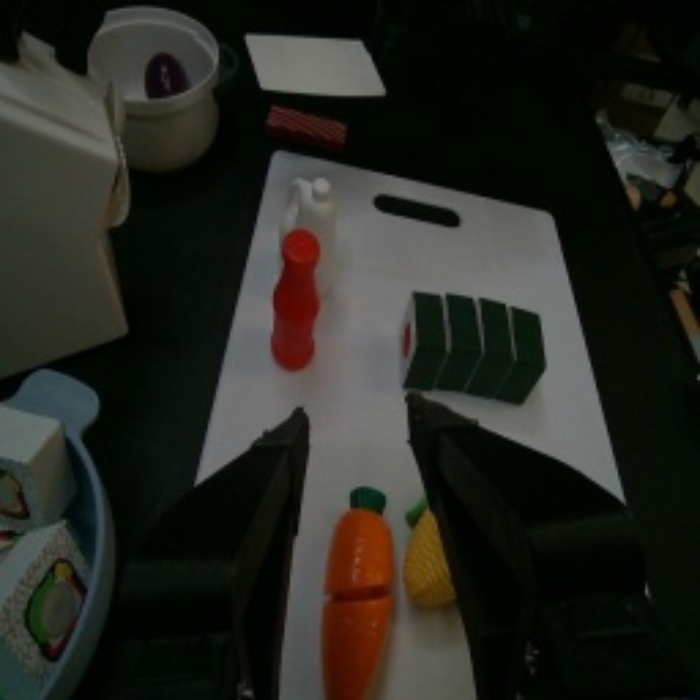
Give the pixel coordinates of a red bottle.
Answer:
(296, 293)

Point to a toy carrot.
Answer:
(362, 567)

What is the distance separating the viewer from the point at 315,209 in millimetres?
295

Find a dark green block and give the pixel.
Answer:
(479, 348)
